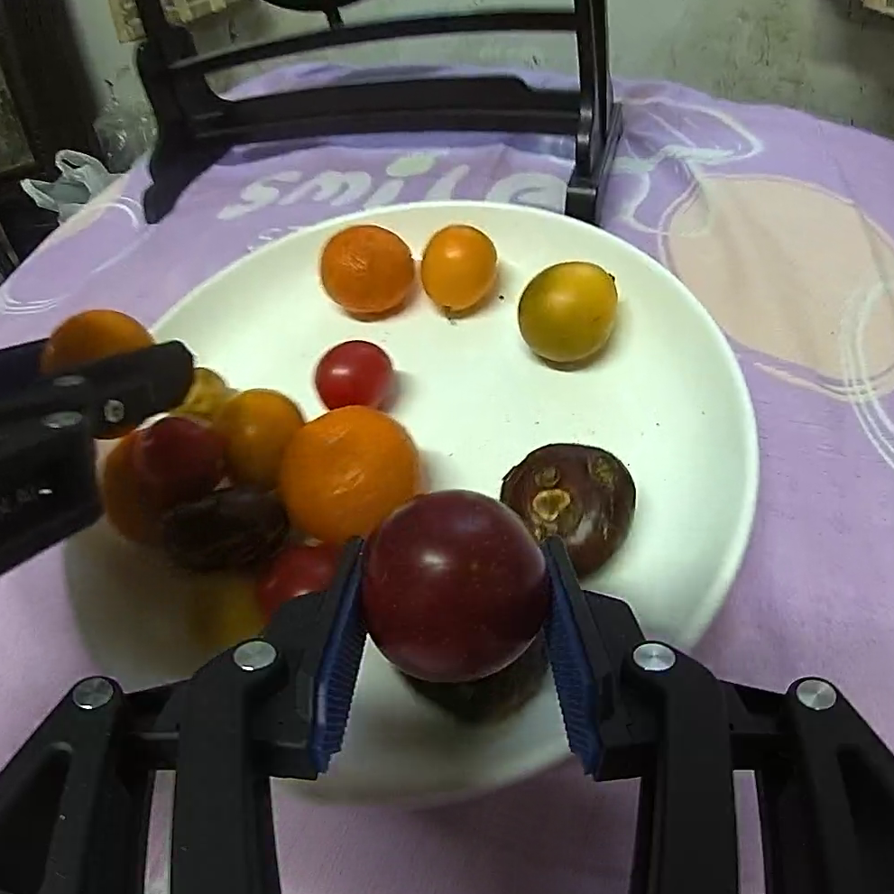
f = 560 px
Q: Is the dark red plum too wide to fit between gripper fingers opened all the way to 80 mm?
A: no
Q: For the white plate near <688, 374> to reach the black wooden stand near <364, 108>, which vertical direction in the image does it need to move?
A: up
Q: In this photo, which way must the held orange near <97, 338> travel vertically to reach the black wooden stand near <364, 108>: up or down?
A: up
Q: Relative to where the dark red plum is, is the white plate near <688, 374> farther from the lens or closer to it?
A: farther
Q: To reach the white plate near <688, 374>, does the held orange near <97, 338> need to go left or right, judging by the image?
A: right
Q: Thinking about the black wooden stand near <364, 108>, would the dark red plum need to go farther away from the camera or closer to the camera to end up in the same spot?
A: farther
